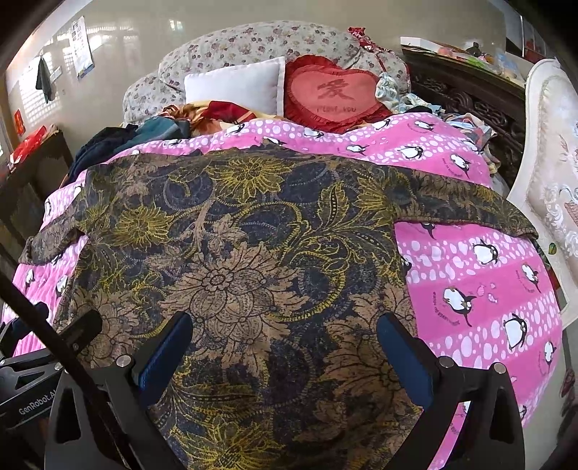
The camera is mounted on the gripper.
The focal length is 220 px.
Point (126, 95) is how far from the camera? No need to be exact.
~65 centimetres
Taking depth into account, what's the distance between point (182, 191) and point (194, 297)? No need to be exact.
~15 centimetres
Point (231, 359) is it farther from camera than point (182, 191)? (yes/no)
No
